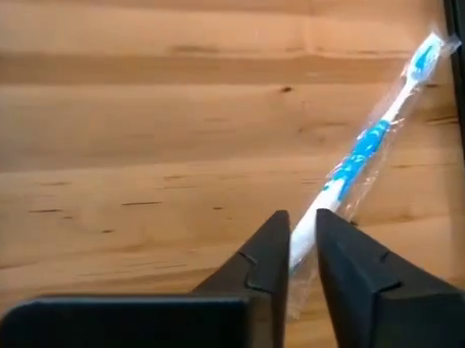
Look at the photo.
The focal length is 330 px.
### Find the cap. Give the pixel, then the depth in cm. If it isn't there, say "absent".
absent

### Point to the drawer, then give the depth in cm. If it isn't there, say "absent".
absent

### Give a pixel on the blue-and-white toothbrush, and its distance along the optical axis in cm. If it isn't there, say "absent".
(366,146), 21 centimeters

